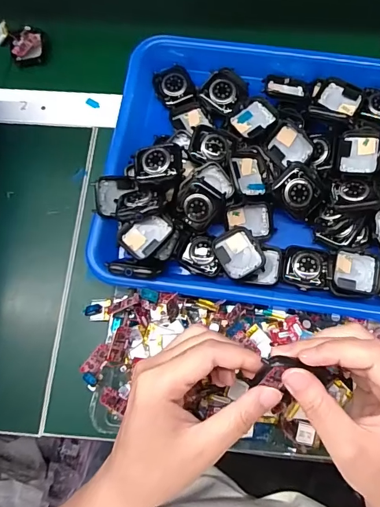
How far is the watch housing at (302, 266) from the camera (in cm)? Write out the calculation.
Endpoints: (283, 268), (328, 268)
True span ≈ 3.9 cm
Span in pixels = 328 − 283 = 45 px
Focal length ≈ 410 px
Depth = focal length × true span ÷ span in pixels = 410 × 3.9 ÷ 45 = 35.5 cm
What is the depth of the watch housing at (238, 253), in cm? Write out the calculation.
Endpoints: (226, 232), (251, 275)
True span ≈ 4.3 cm
Span in pixels = √((251 − 226)² + (275 − 232)²) = 50 px
Depth = focal length × true span ÷ span in pixels = 410 × 4.3 ÷ 50 = 35.3 cm
